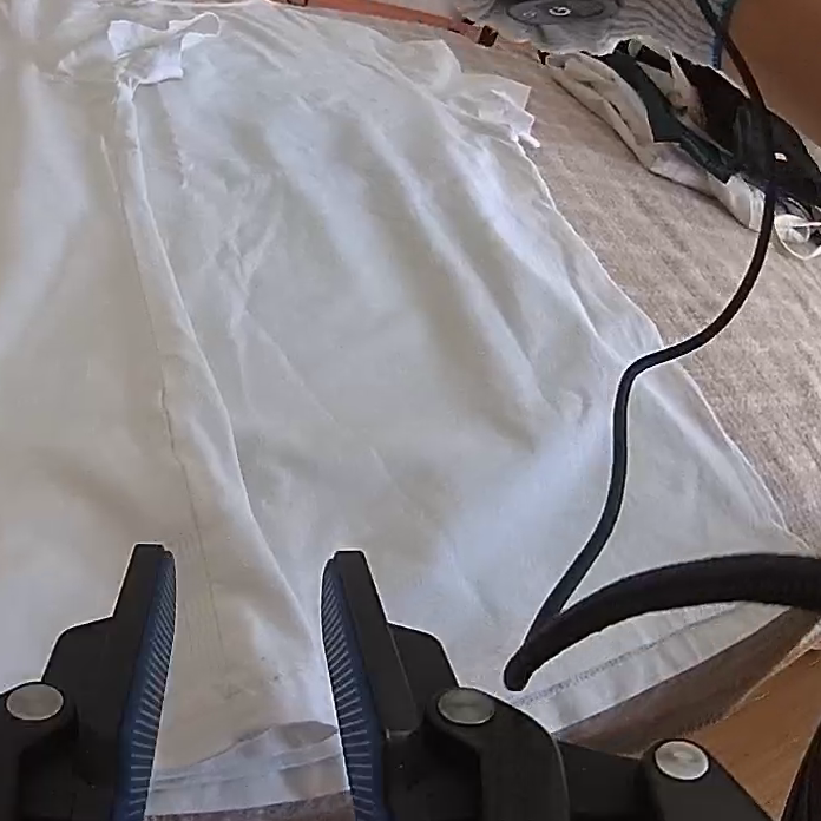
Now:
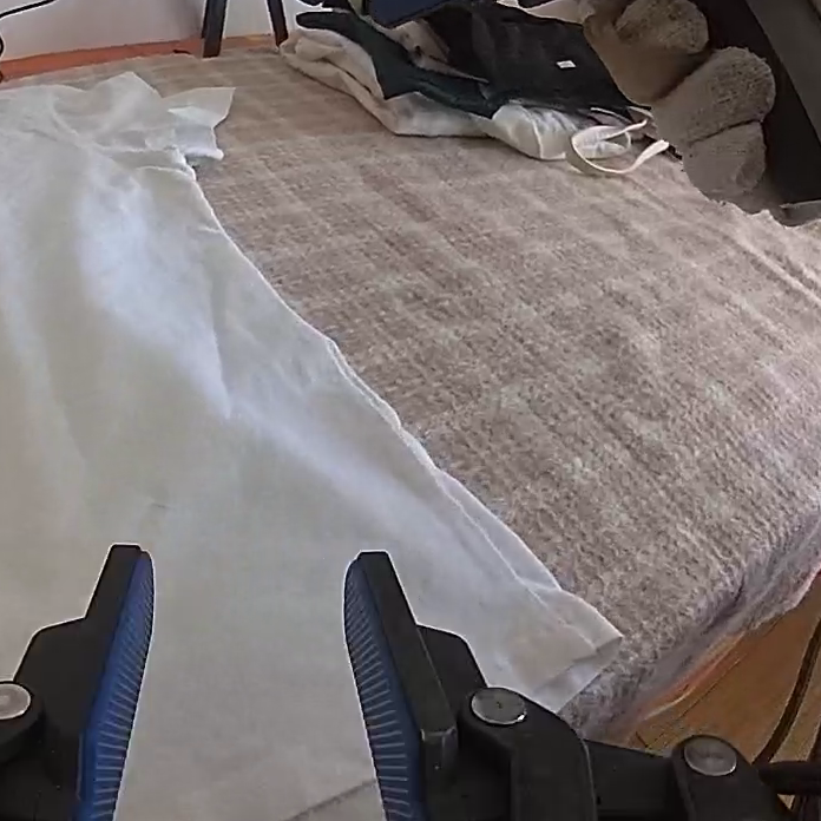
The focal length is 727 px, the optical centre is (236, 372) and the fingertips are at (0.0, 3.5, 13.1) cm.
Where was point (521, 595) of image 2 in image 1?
[772, 528]
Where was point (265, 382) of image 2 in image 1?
[621, 341]
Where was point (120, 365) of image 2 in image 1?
[536, 299]
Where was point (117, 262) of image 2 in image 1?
[494, 210]
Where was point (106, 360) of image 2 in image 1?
[523, 292]
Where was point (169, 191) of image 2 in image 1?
[512, 163]
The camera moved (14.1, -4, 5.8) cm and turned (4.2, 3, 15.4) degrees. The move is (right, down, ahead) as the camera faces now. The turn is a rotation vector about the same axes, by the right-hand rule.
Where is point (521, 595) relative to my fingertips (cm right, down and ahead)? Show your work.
Match in image 1: (772, 528)
Lens distortion: too large to triangulate
Depth by eye ≈ 18.5 cm
Right of the camera ≈ 7.9 cm
Down from the camera ≈ 6.2 cm
Offset = (right, down, depth) - fingertips = (7.9, 6.2, 18.5) - (0.0, 3.5, 13.1) = (7.9, 2.7, 5.4) cm
Between the fingers? no
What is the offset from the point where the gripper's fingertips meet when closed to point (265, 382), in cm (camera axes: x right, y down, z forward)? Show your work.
Match in image 1: (621, 341)
Lens distortion: too large to triangulate
Depth by eye ≈ 25.0 cm
Right of the camera = (x - centre x) × depth / focal length = (265 - 236) × 25.0 / 727 = 1.0 cm
Down from the camera = (y - centre y) × depth / focal length = (382 - 372) × 25.0 / 727 = 0.3 cm
Offset = (right, down, depth) - fingertips = (1.0, 0.3, 25.0) - (0.0, 3.5, 13.1) = (1.0, -3.2, 11.9) cm
Between the fingers? no
